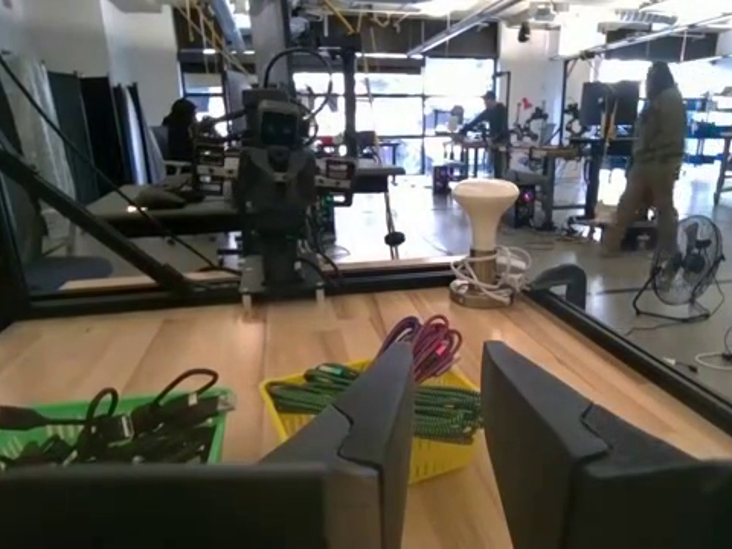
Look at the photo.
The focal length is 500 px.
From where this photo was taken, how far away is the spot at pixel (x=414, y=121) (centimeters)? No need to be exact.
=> 476 centimeters or so.
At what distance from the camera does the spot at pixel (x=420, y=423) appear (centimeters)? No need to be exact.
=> The depth is 32 centimeters.
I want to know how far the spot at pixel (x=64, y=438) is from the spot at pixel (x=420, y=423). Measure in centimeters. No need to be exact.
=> Estimated: 25 centimeters.
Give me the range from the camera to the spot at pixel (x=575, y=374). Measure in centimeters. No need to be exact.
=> It's 50 centimeters away.
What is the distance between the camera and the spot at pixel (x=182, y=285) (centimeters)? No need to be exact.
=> Estimated at 74 centimeters.
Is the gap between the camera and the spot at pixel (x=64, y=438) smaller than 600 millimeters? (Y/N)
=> Y
